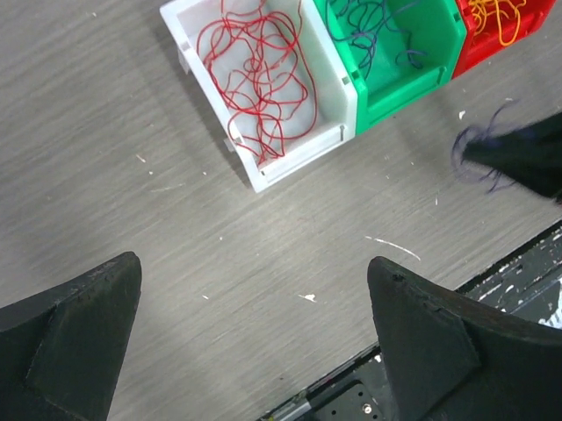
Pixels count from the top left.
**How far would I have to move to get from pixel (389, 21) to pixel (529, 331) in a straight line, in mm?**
Approx. 425 millimeters

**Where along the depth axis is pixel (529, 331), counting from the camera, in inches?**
Approx. 2.8 inches

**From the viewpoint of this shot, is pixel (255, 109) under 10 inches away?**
No

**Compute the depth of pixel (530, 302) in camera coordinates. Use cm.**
Approx. 51.7 centimeters

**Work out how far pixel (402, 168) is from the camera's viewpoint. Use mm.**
Approx. 454 millimeters

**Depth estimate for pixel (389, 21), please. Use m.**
Approx. 0.422 meters

